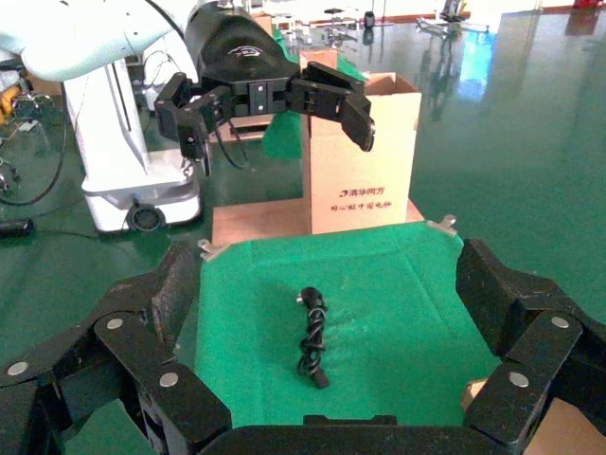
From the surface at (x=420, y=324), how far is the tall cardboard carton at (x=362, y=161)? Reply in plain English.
The distance is about 92 centimeters.
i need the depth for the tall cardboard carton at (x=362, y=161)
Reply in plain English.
Depth: 156 centimeters.
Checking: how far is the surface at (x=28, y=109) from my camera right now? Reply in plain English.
Looks like 396 centimeters.
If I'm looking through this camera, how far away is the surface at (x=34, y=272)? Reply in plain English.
Estimated at 209 centimeters.
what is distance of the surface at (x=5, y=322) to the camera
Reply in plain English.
Somewhere near 180 centimeters.
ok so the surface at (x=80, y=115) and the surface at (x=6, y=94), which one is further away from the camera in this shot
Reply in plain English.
The surface at (x=6, y=94) lies farther out.
